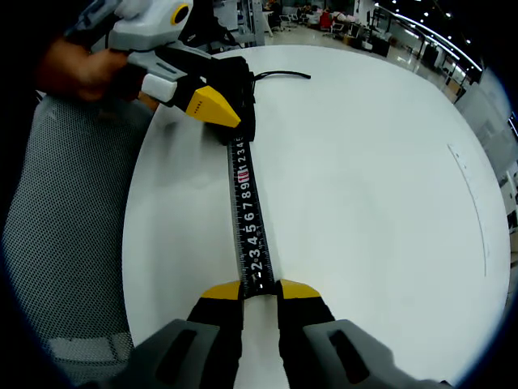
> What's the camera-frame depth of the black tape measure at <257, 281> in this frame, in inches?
4.4
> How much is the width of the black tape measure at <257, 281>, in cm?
2.2
